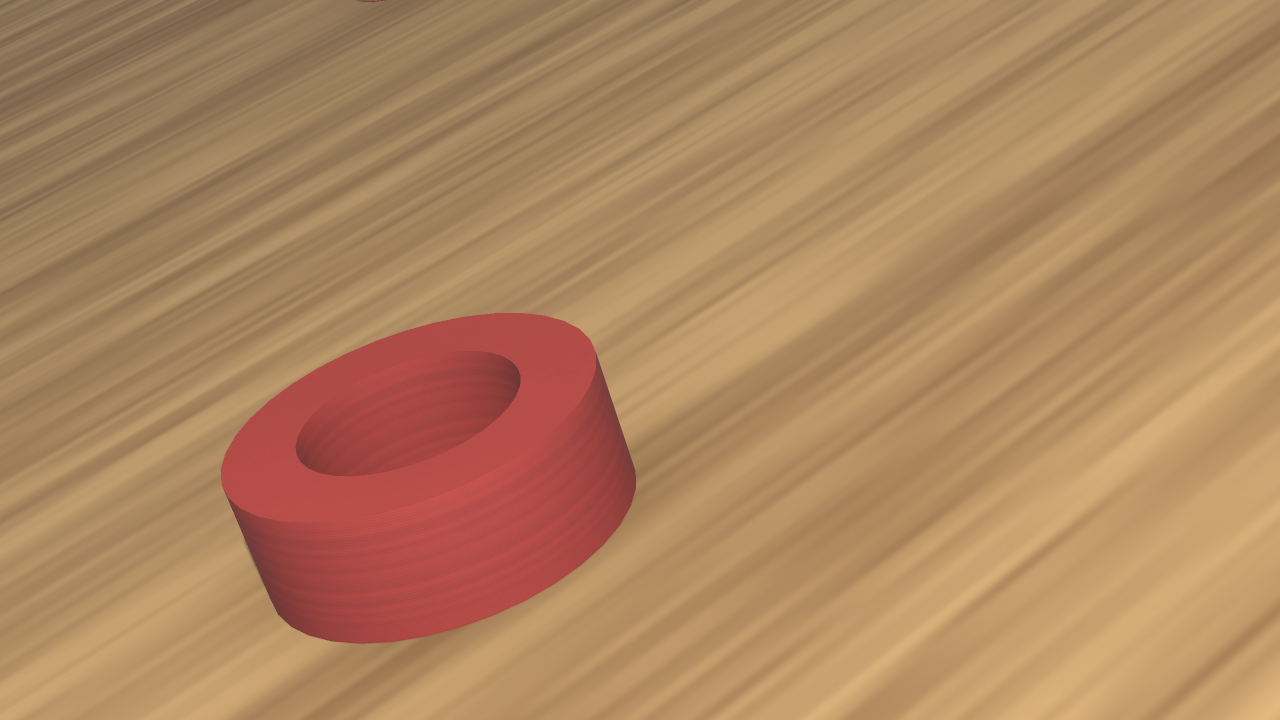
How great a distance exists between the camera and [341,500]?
0.301m

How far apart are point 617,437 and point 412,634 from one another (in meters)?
0.039

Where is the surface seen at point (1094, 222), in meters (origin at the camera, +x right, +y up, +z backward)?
(0.068, 0.021, -0.353)

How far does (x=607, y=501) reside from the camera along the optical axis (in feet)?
1.021

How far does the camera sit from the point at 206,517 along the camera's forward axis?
35.1 cm

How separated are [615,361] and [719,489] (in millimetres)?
49

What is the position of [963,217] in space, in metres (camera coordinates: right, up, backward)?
(0.050, 0.022, -0.367)

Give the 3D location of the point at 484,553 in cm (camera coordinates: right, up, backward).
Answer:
(-2.0, -2.5, -29.9)

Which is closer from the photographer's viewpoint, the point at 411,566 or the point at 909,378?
the point at 411,566

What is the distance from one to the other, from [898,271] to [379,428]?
0.083 metres

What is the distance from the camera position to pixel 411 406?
336 millimetres

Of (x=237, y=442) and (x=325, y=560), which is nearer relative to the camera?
(x=325, y=560)

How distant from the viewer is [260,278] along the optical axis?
43.0 centimetres

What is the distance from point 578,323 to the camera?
374 mm

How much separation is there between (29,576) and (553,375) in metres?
0.092

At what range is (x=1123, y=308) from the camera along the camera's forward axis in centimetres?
32.7

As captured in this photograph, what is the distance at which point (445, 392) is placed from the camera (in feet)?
1.099

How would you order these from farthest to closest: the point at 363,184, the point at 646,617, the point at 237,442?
1. the point at 363,184
2. the point at 237,442
3. the point at 646,617

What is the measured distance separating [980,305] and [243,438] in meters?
0.107

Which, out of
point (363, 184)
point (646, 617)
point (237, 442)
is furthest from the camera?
point (363, 184)

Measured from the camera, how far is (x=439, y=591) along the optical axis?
300mm

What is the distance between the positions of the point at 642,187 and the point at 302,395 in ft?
0.337

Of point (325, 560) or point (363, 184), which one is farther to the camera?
point (363, 184)
